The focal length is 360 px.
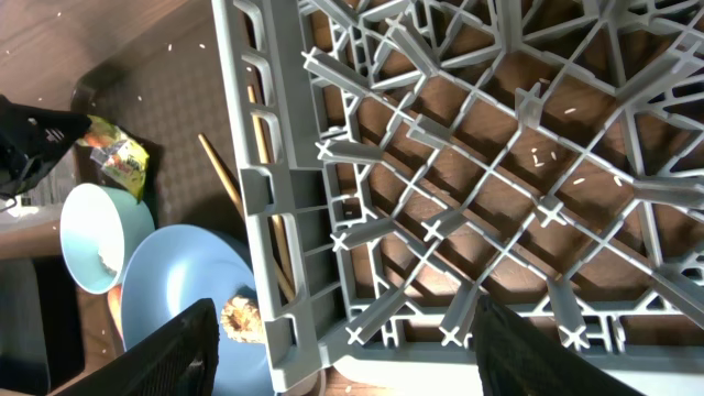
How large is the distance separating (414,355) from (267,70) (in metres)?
0.230

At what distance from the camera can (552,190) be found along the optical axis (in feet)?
0.718

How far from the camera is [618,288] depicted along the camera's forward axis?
0.218 meters

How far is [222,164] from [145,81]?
150mm

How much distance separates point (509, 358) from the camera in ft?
0.265

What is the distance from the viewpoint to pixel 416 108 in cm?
26.7

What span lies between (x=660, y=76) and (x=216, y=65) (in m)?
0.339

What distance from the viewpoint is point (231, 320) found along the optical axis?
13.17 inches

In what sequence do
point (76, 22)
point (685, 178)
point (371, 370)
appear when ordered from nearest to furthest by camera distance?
point (685, 178) → point (371, 370) → point (76, 22)

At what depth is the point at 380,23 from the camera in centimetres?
27.0

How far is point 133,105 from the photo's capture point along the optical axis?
1.342 feet

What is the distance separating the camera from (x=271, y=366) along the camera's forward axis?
8.53 inches

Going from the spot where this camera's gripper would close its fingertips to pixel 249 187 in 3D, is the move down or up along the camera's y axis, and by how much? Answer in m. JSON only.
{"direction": "up", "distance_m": 0.040}

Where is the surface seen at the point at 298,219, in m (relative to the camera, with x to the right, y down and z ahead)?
(-0.036, 0.017, 0.257)

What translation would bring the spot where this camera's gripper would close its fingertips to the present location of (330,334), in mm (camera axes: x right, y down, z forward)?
(-13, 67, 166)

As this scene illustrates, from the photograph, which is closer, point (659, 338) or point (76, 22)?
point (659, 338)

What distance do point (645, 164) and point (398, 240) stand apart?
16.1cm

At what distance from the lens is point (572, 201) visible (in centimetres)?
22.7

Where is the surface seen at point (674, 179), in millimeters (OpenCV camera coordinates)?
(161, -8, 174)

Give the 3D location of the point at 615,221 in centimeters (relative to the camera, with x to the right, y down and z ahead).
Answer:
(15.3, 1.5, 20.3)

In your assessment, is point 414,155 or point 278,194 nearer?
point 278,194

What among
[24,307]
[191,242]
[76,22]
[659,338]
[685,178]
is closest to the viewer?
[685,178]

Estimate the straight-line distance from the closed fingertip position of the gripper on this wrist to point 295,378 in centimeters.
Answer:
15.5

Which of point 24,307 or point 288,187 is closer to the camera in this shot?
point 288,187

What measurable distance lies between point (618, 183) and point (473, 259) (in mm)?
100

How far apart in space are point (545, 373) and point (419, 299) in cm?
21.4

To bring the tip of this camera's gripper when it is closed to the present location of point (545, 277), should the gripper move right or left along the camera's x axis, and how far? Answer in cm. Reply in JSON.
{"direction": "right", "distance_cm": 12.3}
